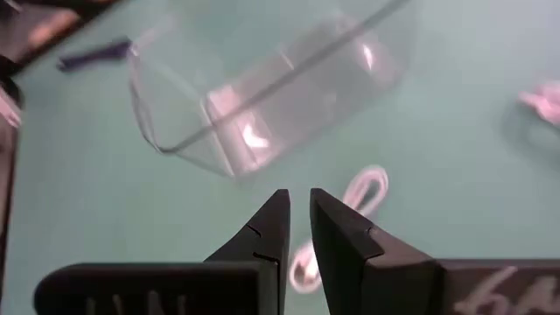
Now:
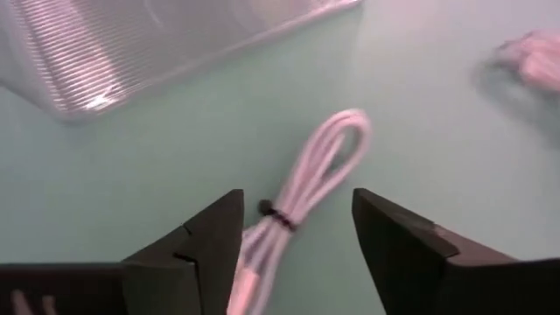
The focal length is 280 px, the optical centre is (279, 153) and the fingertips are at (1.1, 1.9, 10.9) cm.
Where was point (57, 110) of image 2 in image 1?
[230, 176]
